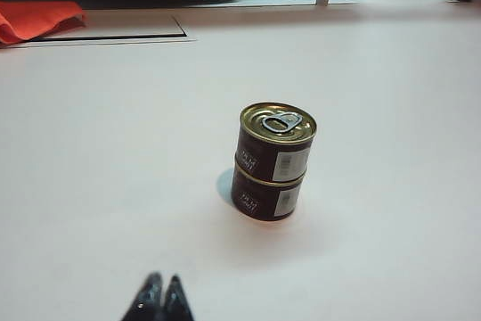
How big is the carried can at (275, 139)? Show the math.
True size ≈ 5.8 cm
Opposite edges: (270, 181), (280, 104)
Size in pixels = √((280 − 270)² + (181 − 104)²) = 78 px
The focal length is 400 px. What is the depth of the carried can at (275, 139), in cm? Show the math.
Depth = focal length × true size / size in pixels = 400 × 5.8 / 78 = 29.7 cm
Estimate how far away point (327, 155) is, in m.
0.383
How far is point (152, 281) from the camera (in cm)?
25.5
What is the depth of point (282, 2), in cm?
80.9
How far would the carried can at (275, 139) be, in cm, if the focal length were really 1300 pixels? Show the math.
Depth = focal length × true size / size in pixels = 1300 × 5.8 / 78 = 96.7 cm
